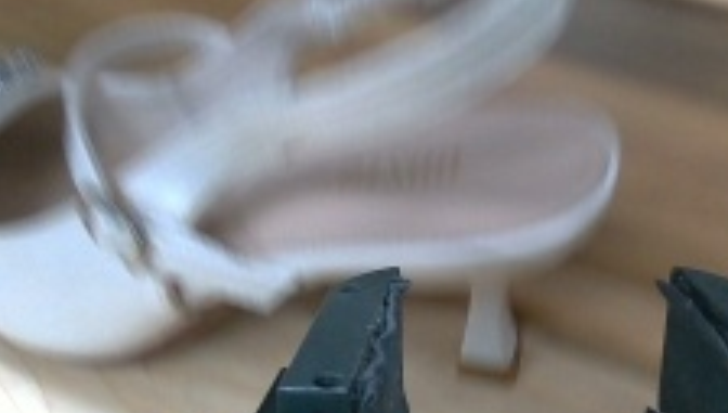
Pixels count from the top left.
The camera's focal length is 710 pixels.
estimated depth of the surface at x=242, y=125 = 15.5 cm
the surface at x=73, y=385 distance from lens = 19.4 cm
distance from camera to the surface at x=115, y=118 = 17.5 cm
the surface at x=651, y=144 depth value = 24.0 cm
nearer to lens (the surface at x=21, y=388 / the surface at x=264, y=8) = The surface at x=21, y=388
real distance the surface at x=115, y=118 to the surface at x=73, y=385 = 7.2 cm
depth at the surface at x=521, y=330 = 19.1 cm
